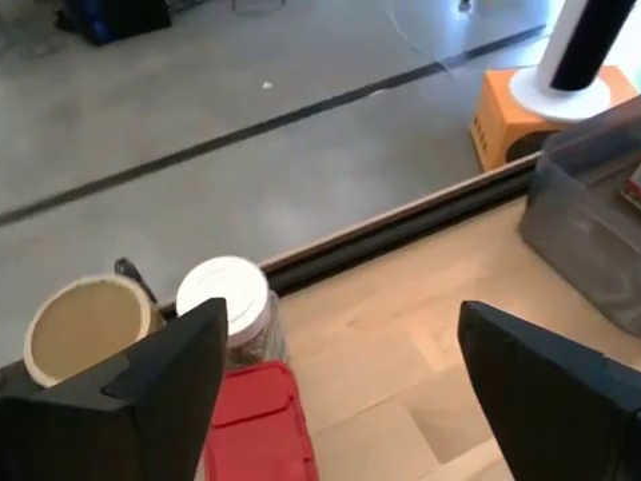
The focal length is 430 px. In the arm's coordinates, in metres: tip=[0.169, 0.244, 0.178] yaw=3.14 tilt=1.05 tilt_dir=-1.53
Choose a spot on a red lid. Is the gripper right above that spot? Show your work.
Red lid: pixel (258, 449)
Where the gripper would land: below the image
Gap right in the image ≈ -0.035 m
Gap up in the image ≈ -0.001 m
Image right, in the arm's axes = (cos(yaw), sin(yaw)) = (cos(3.14), sin(3.14)) = (-1.000, 0.002)
Image up, in the arm's axes = (-sin(yaw), cos(yaw)) = (-0.002, -1.000)
Move = gap right × image right + gap up × image up = -0.035 × (-1.000, 0.002) + (-0.001) × (-0.002, -1.000) = (0.035, 0.001) m
Target = tip + move = (0.169, 0.244) + (0.035, 0.001) = (0.204, 0.245) m
Length of the move = √(0.035² + 0.001²) = 0.035 m
Lined up (within 0.02 m)? 0.035 ≥ 0.02, so no
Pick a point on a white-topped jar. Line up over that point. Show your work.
White-topped jar: pixel (229, 278)
Where the gripper would land: below the image
Gap right in the image ≈ -0.049 m
Gap up in the image ≈ 0.071 m
Image right, in the arm's axes = (cos(yaw), sin(yaw)) = (cos(3.14), sin(3.14)) = (-1.000, 0.002)
Image up, in the arm's axes = (-sin(yaw), cos(yaw)) = (-0.002, -1.000)
Move = gap right × image right + gap up × image up = -0.049 × (-1.000, 0.002) + 0.071 × (-0.002, -1.000) = (0.049, -0.071) m
Target = tip + move = (0.169, 0.244) + (0.049, -0.071) = (0.218, 0.173) m
Length of the move = √(0.049² + (-0.071)²) = 0.086 m
Lined up already (within 0.02 m)? 0.086 ≥ 0.02, so no
